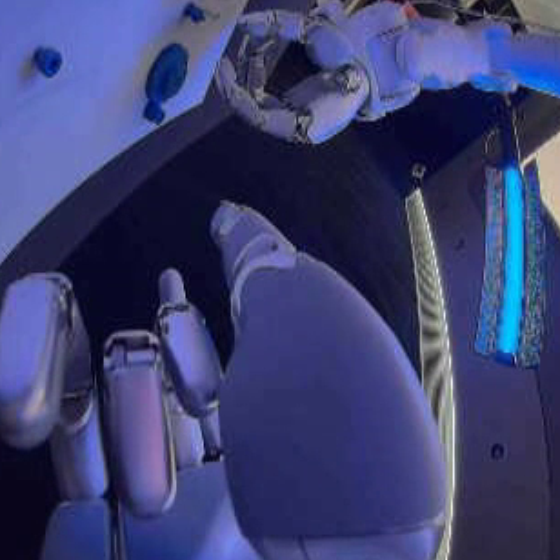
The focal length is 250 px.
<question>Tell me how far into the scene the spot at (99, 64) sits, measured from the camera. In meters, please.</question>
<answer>0.132 meters</answer>
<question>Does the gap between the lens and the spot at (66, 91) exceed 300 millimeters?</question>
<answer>no</answer>
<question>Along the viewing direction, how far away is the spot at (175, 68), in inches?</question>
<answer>8.8 inches</answer>
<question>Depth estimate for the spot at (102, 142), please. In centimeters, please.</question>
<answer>20.2 centimeters</answer>
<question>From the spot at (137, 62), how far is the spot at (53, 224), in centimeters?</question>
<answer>16.0 centimeters</answer>
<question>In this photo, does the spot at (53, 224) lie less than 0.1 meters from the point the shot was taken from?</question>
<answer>no</answer>
